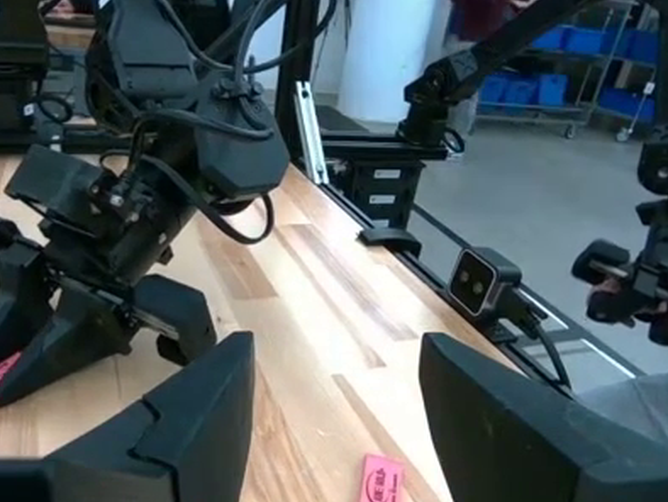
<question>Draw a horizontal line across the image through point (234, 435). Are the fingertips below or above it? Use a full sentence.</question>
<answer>In the image, the fingertips are above point (234, 435).</answer>
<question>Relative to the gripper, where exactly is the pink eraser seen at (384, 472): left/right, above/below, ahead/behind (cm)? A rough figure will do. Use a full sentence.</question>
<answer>Your fingertips get to the pink eraser seen at (384, 472) if you move the hand 4 centimetres to the right, 14 centimetres down and 13 centimetres forward.</answer>
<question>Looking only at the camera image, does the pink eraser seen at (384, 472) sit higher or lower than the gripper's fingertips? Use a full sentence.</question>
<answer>The pink eraser seen at (384, 472) is lower in the camera image.</answer>
